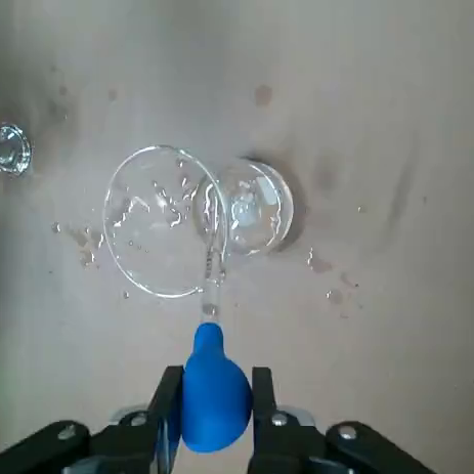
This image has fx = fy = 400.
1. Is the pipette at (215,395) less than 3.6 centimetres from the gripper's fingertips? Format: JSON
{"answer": true}
